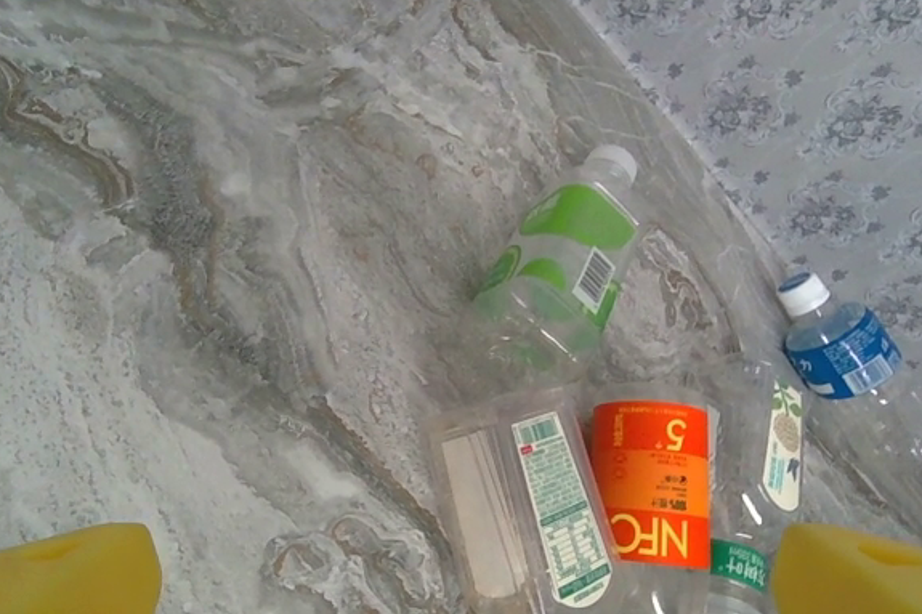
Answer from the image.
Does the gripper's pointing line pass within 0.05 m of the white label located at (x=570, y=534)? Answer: No.
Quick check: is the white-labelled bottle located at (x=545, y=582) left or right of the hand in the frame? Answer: Right.
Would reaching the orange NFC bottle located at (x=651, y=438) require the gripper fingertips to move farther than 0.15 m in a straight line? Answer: Yes.
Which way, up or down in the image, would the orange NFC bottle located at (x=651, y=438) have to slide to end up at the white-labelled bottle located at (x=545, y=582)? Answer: Down.
